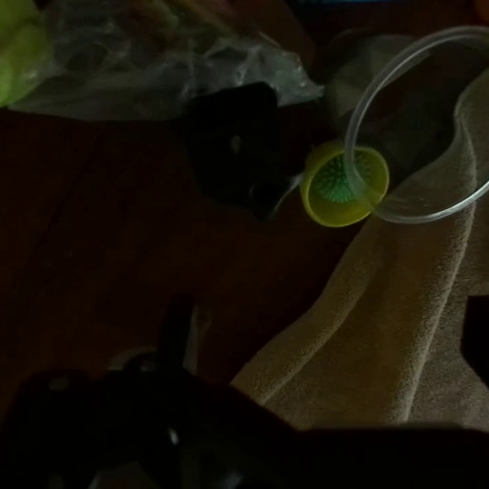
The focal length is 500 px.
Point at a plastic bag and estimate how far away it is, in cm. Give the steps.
Pixel: (146, 53)
Endpoints: (47, 60), (299, 60)
Span in pixels = 299 - 47 = 252 px
Actual span ≈ 12.0 cm
Distance = focal length · actual span / span in pixels = 500 · 12.0 / 252 = 23.8 cm
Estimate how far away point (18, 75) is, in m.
0.223
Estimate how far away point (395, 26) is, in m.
0.308
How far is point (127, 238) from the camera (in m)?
0.351
